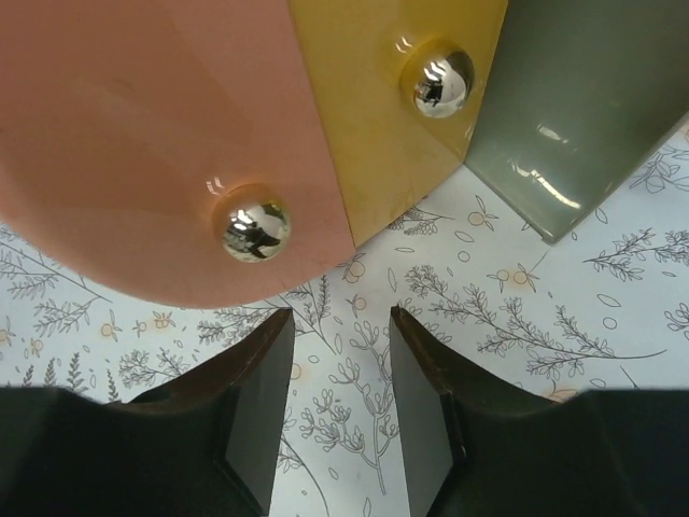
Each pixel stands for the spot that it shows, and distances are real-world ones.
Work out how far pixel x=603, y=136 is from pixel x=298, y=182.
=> approx. 4.4 inches
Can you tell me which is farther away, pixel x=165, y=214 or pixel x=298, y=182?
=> pixel x=298, y=182
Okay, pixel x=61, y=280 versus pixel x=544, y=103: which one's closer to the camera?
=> pixel x=544, y=103
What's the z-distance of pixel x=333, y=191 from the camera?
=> approx. 6.4 inches
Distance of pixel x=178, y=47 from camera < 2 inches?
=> no
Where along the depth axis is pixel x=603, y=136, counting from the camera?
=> approx. 6.0 inches
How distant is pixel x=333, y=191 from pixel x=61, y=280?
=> approx. 9.5 inches
